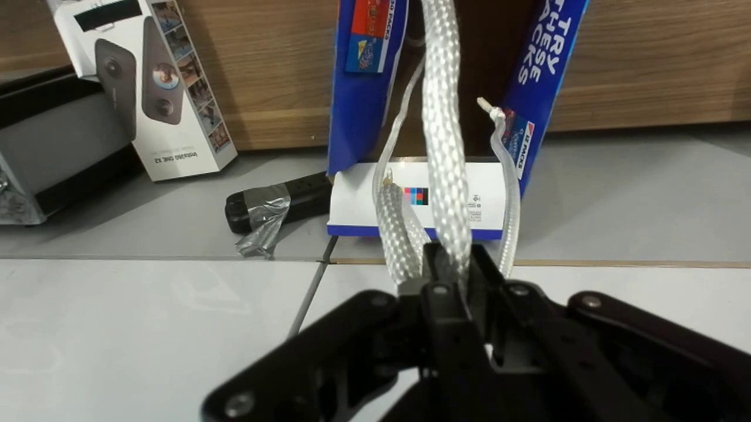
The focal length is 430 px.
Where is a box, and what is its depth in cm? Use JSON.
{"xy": [126, 37], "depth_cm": 51.6}
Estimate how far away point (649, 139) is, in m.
0.553
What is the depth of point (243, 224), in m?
0.456
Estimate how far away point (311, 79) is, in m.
0.563
